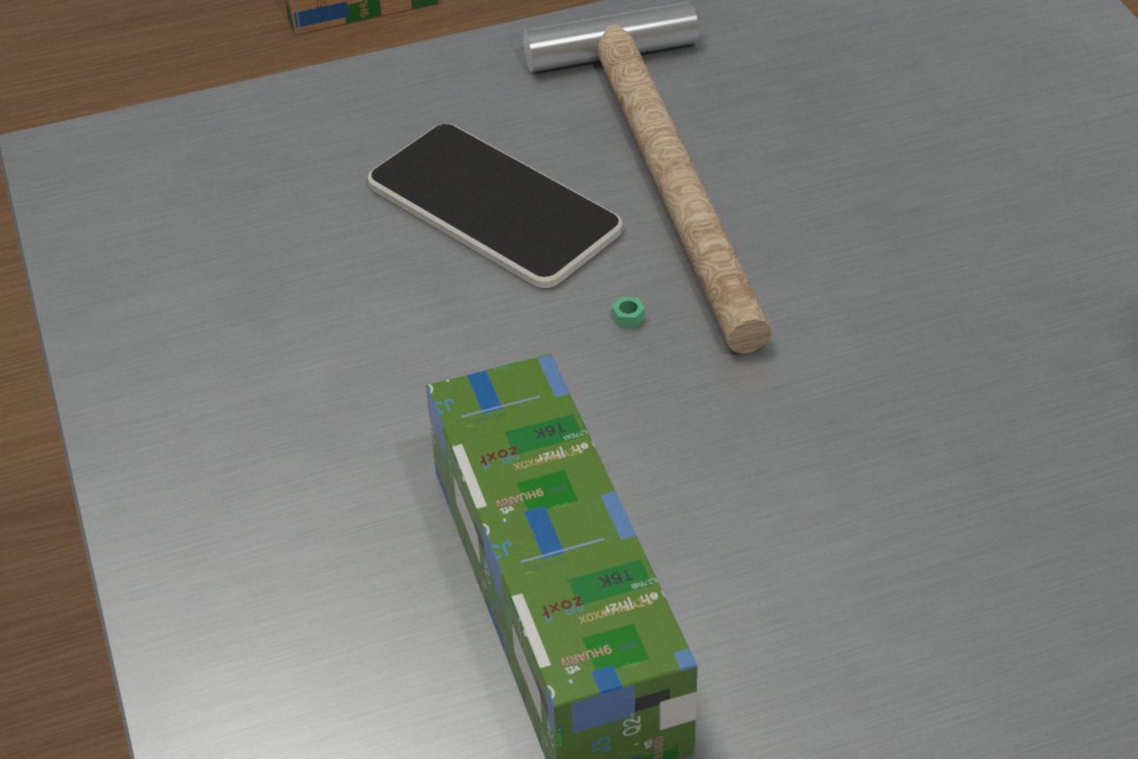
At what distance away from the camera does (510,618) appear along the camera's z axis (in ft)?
2.895

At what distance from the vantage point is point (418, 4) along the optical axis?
2.758 metres

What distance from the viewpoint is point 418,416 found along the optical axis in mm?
1042

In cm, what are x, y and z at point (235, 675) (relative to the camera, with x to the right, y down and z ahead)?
(-15.9, 14.1, 92.6)

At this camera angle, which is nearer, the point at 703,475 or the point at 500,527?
the point at 500,527

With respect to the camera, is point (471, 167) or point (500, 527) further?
point (471, 167)

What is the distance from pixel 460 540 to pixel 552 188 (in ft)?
0.878

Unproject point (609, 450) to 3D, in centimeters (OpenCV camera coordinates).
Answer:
(2.1, 3.7, 102.1)

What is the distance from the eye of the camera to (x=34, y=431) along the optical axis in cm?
220.7

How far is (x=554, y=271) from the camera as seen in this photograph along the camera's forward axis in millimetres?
1107

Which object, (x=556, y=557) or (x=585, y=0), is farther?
(x=585, y=0)

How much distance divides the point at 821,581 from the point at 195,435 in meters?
0.340

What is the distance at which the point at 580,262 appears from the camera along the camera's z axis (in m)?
1.117

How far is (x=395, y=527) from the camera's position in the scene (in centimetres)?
98.8

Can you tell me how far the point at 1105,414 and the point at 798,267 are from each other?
0.636 ft

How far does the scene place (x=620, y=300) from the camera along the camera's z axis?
1.088 meters

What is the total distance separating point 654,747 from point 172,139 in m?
0.546
